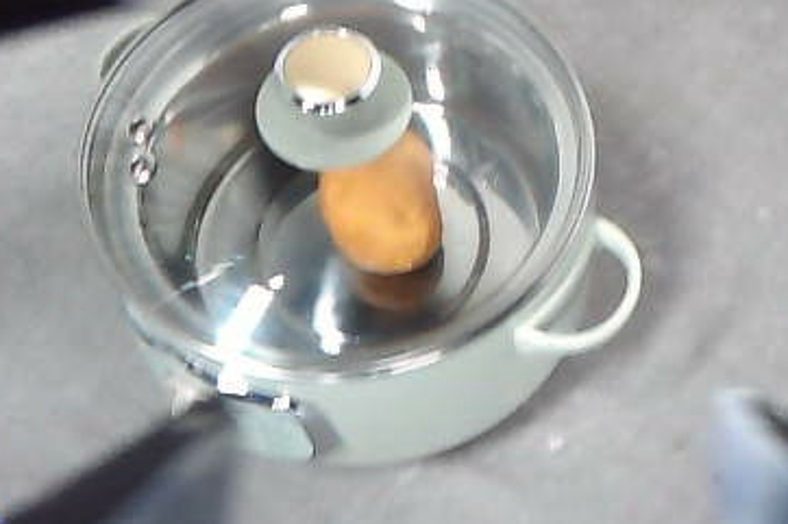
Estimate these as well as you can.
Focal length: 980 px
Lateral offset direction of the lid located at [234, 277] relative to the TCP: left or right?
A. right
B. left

B

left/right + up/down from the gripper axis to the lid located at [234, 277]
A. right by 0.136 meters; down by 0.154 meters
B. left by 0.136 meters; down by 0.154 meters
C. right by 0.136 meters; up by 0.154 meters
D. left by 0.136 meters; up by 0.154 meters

B

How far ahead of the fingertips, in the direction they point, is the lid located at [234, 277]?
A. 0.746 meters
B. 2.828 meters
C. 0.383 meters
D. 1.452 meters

C

